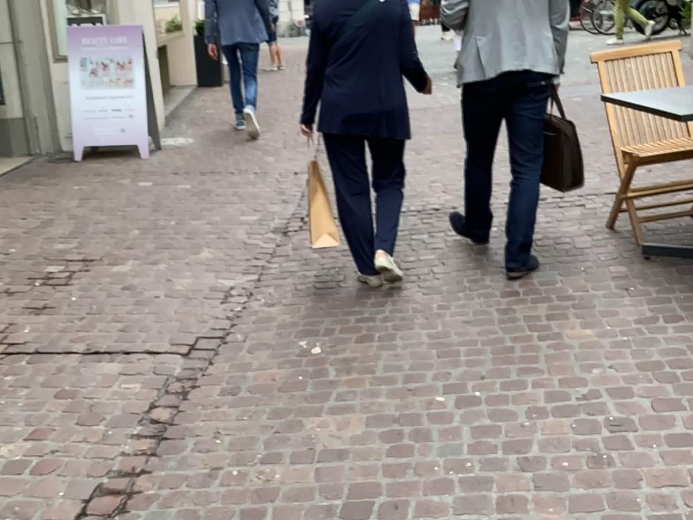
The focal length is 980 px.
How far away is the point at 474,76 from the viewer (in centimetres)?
436

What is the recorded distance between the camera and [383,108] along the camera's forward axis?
425 cm

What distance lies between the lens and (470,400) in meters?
3.32

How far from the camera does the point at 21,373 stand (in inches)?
153

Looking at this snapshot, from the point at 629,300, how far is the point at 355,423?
4.87 feet

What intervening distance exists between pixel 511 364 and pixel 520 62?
4.72 ft

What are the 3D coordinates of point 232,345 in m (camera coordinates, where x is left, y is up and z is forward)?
(0.47, -0.36, 4.04)

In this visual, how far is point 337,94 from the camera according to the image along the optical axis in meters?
4.25

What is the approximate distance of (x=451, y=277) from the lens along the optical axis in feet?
15.2

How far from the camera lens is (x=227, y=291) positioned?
4738 mm

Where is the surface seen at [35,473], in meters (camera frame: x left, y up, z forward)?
(0.99, -0.68, 3.10)

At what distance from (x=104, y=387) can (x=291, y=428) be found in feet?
2.84

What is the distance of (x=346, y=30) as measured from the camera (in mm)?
4190

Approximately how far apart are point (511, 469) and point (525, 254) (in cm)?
179

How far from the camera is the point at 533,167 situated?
14.7ft

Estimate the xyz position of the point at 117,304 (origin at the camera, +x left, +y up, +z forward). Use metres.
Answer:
(1.08, -0.21, 4.63)
